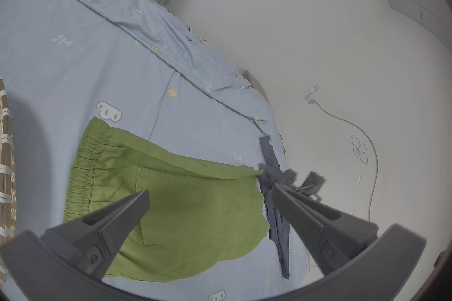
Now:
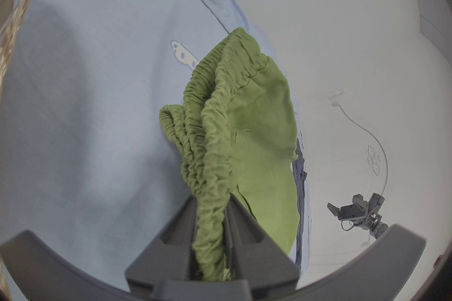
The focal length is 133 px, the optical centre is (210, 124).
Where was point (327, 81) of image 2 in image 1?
[301, 80]
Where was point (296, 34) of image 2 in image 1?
[263, 40]
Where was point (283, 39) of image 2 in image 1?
[251, 48]
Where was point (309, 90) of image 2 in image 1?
[284, 92]
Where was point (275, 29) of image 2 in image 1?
[241, 41]
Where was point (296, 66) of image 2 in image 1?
[270, 71]
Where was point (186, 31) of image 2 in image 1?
[113, 88]
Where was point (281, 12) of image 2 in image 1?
[244, 23]
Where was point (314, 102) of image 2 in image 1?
[291, 104]
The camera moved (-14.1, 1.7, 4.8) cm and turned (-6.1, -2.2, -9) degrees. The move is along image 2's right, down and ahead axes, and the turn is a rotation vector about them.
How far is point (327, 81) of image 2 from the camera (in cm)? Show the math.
Match in image 1: (301, 80)
Lens distortion: too large to triangulate
Estimated depth ≈ 110.0 cm
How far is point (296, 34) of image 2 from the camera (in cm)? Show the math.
Match in image 1: (263, 40)
Lens distortion: too large to triangulate
Estimated depth ≈ 109.2 cm
